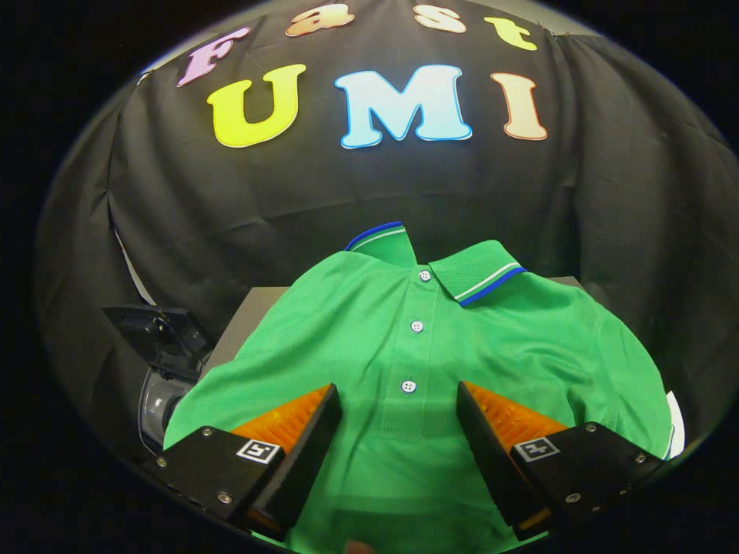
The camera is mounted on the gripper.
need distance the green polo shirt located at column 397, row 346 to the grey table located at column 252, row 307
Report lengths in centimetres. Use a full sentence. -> Measured in 3D, the distance from the green polo shirt located at column 397, row 346 to the grey table located at column 252, row 307 is 18 cm.
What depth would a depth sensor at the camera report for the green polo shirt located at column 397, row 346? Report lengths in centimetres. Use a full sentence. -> The picture puts the green polo shirt located at column 397, row 346 at a depth of 15 cm.
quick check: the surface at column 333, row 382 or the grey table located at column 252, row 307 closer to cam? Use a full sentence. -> When the surface at column 333, row 382 and the grey table located at column 252, row 307 are compared by distance to the camera, the closer is the surface at column 333, row 382.
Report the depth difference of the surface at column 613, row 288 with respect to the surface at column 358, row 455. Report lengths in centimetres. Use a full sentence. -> Measured from the camera, the surface at column 613, row 288 sits behind the surface at column 358, row 455 by 40 cm.
